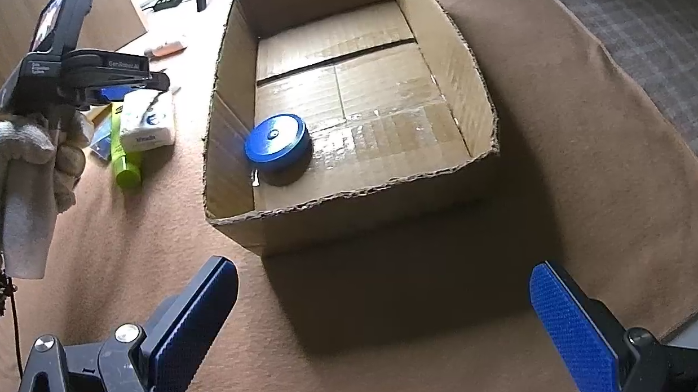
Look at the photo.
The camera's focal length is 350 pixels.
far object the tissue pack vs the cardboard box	The tissue pack.
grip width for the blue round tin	0.050 metres.
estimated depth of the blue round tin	0.244 metres.
